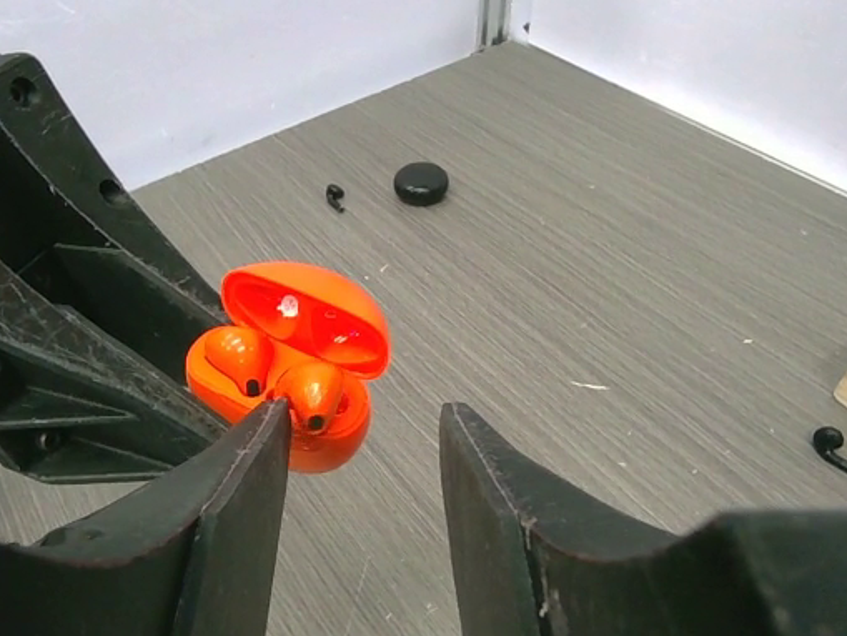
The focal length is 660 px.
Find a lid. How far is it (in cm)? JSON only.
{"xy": [305, 305], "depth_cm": 15.9}
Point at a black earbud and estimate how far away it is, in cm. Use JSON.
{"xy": [826, 438], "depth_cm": 38.9}
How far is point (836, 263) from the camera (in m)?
0.502
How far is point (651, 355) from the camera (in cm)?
45.3
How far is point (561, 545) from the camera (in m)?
0.068
